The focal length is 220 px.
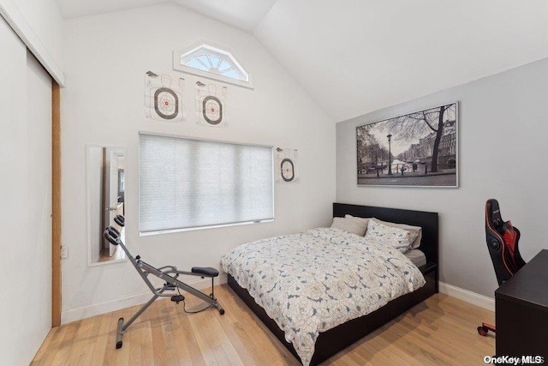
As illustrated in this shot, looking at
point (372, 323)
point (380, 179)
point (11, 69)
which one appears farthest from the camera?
point (380, 179)

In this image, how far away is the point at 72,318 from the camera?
86.0 inches

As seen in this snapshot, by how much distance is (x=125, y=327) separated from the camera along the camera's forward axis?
1.97 m

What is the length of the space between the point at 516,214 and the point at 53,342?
4.38 m

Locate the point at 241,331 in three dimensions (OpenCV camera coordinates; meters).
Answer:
(-0.30, 1.35, 2.04)

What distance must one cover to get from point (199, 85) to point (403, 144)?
9.22 feet

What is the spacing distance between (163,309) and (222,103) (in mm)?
2540

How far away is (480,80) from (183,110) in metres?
3.34

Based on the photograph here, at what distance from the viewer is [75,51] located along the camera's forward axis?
2.23 m

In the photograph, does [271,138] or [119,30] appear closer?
[119,30]

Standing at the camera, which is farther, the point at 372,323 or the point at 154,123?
the point at 154,123

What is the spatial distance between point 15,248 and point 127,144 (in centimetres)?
131

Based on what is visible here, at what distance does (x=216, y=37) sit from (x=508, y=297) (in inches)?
147

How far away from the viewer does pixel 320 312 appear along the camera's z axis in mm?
1597

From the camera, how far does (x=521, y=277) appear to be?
4.33 feet

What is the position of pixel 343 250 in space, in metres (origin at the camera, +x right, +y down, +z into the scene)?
(0.79, 0.76, 2.52)

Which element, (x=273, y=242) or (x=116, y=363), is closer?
(x=116, y=363)

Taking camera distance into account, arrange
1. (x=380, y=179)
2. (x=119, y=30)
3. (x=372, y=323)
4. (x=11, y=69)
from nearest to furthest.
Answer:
(x=11, y=69)
(x=372, y=323)
(x=119, y=30)
(x=380, y=179)

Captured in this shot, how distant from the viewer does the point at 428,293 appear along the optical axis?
2.60 meters

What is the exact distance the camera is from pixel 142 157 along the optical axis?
2.55 m

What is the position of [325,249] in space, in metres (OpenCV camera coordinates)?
(0.62, 0.79, 2.66)

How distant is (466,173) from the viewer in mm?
2492

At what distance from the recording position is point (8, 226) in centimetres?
133
